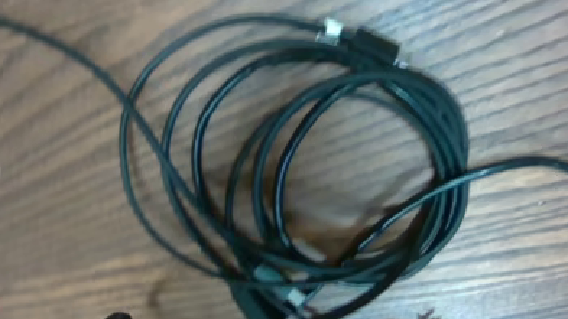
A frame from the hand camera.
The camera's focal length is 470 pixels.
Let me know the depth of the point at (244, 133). 231 mm.
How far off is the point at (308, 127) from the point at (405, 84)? 48 mm.
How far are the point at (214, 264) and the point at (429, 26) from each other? 157 mm.
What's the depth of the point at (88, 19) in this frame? 230 mm.
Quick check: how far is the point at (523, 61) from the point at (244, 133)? 132 mm.
